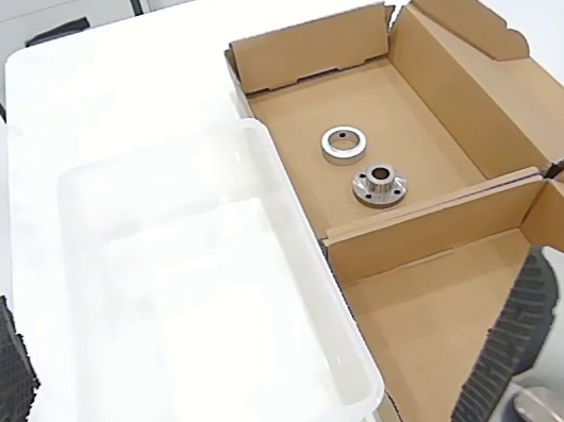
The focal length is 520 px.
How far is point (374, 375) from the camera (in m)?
0.33
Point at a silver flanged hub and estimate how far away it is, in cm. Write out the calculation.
Pixel: (380, 183)
Opposite edges: (354, 194), (404, 177)
Size in the image = √((404 − 354)² + (194 − 177)²) = 53 px
Physical size ≈ 5.4 cm
Depth = focal length × physical size ÷ size in the image = 520 × 5.4 ÷ 53 = 53.0 cm
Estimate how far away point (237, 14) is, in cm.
75.8
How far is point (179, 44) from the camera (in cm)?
73.1
